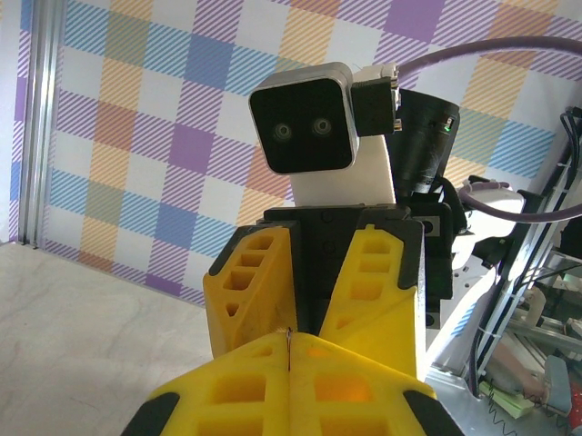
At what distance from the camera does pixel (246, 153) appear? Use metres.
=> 0.733
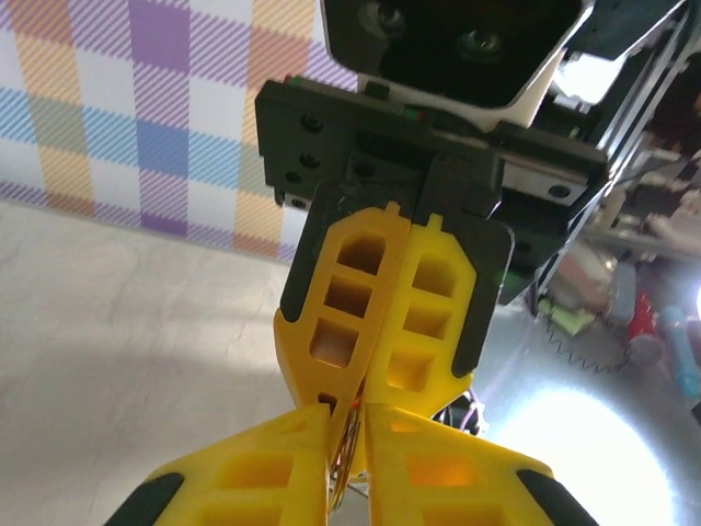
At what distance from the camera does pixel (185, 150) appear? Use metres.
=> 0.726
